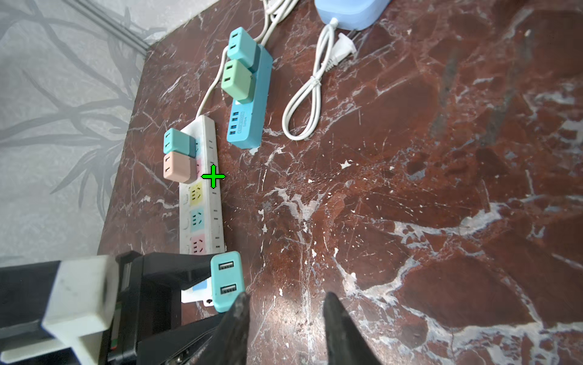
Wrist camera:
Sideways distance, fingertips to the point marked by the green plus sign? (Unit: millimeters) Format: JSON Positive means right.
{"right_mm": -121}

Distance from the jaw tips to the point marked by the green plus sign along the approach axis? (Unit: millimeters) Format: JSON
{"value_mm": 269}

